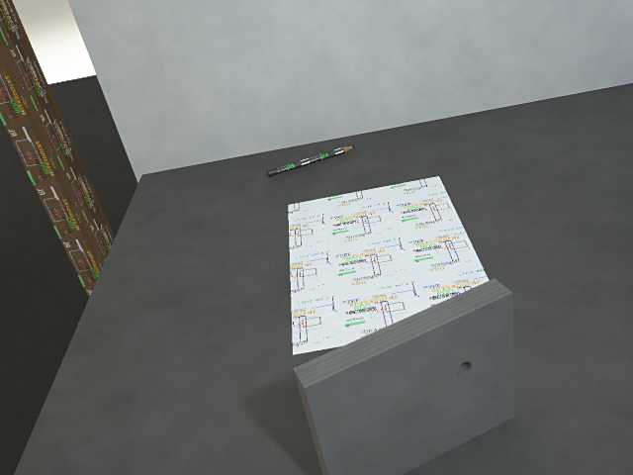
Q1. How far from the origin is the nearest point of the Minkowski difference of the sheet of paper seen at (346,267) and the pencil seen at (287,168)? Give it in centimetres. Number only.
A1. 9.5

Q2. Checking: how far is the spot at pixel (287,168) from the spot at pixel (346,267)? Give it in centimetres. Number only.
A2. 27.7

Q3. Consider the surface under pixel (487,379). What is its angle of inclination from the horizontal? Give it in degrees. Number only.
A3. 90

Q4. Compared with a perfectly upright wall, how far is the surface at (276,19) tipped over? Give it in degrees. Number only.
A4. 0

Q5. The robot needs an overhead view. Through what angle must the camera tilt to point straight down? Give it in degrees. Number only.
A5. 57

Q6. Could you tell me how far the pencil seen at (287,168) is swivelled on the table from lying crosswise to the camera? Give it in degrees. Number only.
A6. 18

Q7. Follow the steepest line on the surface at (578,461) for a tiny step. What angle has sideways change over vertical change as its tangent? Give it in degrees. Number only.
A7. 90

